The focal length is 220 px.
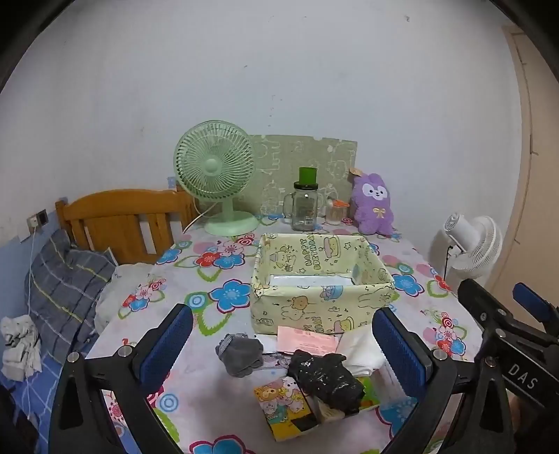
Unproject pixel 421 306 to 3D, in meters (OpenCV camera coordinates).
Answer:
(0.256, 0.114, 0.322)

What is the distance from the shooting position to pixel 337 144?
26.14 inches

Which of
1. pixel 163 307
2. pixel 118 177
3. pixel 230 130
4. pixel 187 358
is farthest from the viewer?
pixel 118 177

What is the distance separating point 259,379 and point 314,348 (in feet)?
0.280

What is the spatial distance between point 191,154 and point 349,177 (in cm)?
52.5

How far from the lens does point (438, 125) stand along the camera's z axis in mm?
588

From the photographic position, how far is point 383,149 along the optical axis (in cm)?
65.9

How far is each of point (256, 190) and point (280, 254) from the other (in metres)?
0.406

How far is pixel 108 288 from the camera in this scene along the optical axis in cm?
70.6

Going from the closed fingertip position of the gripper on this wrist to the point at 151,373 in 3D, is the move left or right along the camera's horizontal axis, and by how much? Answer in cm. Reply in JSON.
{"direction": "left", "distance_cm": 4.9}

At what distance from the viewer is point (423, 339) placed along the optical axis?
0.255 m

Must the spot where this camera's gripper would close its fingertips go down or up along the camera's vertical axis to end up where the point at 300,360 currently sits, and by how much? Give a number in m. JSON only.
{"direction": "down", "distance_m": 0.100}

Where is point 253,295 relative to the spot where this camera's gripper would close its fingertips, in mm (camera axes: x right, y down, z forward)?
(-36, 31, 133)

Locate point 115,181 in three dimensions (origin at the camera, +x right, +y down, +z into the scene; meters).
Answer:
(-0.736, -0.279, 0.714)

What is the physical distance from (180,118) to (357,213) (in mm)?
717

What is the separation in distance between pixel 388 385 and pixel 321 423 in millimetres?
99

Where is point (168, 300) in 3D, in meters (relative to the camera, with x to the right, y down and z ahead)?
(-0.231, 0.115, 0.387)

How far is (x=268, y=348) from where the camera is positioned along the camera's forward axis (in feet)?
0.895

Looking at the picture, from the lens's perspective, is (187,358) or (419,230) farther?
(419,230)

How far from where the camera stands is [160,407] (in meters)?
0.184

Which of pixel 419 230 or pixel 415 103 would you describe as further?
pixel 419 230

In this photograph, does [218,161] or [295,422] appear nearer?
[295,422]

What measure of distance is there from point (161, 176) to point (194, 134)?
35.4cm

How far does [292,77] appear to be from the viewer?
56.8cm

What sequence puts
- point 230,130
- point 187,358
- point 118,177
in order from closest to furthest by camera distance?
1. point 187,358
2. point 230,130
3. point 118,177

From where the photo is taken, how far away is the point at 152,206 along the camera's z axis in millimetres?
737

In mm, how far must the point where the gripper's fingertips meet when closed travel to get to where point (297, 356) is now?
143
